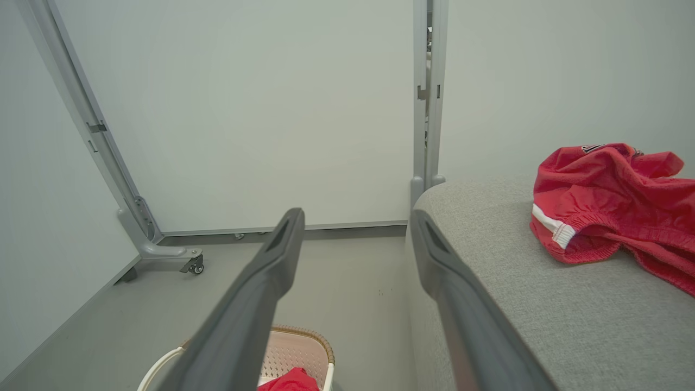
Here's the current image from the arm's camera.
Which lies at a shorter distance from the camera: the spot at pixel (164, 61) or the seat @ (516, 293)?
the seat @ (516, 293)
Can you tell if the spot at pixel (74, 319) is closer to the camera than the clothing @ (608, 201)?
no
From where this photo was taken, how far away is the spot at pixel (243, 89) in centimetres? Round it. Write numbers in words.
seventy-five centimetres
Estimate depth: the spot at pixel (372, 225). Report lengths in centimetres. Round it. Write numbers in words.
ninety-two centimetres
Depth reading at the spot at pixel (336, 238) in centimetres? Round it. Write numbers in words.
ninety-nine centimetres
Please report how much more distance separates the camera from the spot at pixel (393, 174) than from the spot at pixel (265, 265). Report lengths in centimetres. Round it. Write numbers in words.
seventy-five centimetres
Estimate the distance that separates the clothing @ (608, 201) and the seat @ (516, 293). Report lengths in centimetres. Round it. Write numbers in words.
fifteen centimetres
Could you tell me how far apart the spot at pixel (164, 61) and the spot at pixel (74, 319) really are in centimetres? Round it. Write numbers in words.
seventy-three centimetres
